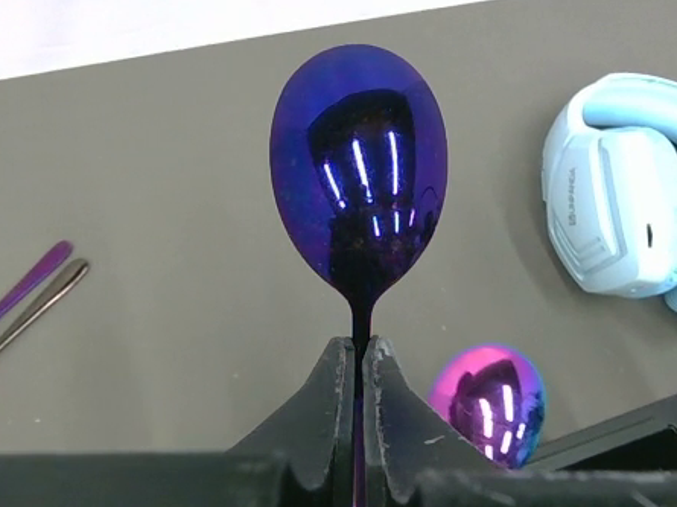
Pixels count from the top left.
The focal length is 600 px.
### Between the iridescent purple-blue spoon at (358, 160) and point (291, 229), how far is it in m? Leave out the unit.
0.022

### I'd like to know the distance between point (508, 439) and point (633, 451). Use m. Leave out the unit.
0.072

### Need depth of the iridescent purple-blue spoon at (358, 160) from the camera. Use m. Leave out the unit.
0.124

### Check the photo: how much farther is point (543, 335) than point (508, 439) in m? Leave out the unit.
0.194

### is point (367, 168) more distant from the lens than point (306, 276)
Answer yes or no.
no

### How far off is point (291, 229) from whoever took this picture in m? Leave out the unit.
0.132

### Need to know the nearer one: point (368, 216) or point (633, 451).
point (368, 216)

